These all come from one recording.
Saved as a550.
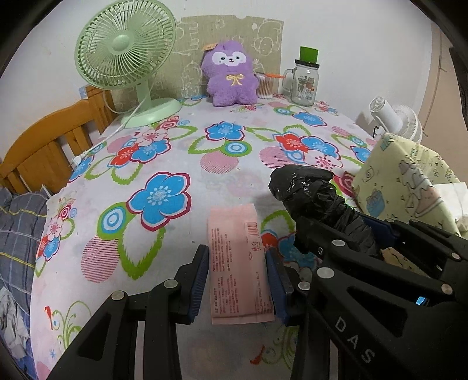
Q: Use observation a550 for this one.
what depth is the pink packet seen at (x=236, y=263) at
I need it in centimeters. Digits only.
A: 11.4
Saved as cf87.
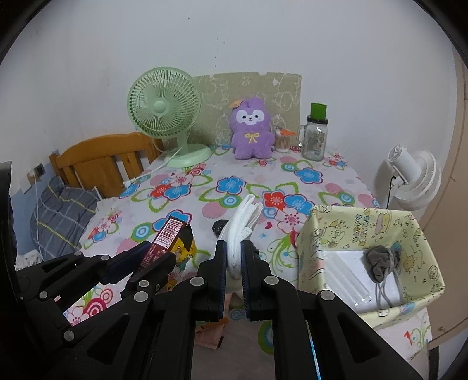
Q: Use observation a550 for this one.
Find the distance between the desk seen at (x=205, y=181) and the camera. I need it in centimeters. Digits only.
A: 22.0
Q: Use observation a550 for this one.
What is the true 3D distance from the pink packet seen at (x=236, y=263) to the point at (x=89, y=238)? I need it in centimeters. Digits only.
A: 18.2
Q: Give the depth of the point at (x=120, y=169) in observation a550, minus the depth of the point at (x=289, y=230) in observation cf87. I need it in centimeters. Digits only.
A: -7.5
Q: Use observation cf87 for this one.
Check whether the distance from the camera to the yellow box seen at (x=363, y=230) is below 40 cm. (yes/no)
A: yes
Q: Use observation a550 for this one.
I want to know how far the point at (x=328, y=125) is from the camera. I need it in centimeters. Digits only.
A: 35.6
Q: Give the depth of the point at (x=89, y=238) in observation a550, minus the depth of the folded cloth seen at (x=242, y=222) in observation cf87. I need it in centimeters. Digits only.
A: 3.3
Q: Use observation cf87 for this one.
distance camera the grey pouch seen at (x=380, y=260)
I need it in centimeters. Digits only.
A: 19.0
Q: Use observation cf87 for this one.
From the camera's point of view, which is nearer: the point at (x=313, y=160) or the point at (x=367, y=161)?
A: point at (x=313, y=160)
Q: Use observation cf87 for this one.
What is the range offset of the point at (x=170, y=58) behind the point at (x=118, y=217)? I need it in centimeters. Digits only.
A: 10.8
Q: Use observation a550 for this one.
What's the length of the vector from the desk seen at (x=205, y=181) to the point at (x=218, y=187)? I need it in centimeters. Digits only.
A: 2.0
